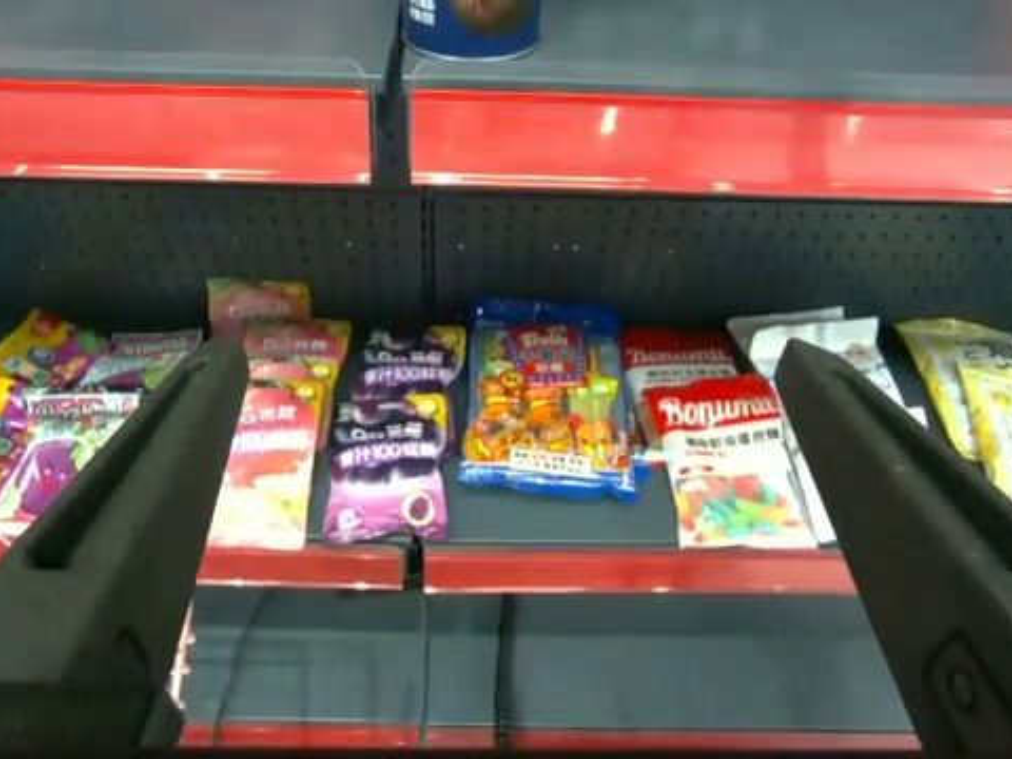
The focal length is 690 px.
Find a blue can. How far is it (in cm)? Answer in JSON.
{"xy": [462, 30], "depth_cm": 30.3}
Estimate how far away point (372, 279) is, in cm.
74.8
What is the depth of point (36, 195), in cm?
66.6
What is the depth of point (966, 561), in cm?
8.0
